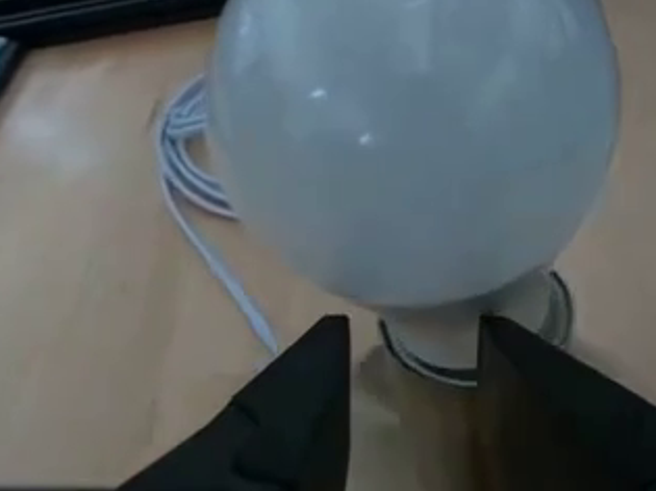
How far does point [636, 100] lie from the point of view of this shot? -> 303mm
How far back from the lens is the globe at [405, 94]? -> 76mm
Tell me by how much point [646, 117] is farther from the camera than point [519, 140]. -> 215mm
I need to know which of point [198, 152] and point [396, 271] is farther from the camera. -> point [198, 152]
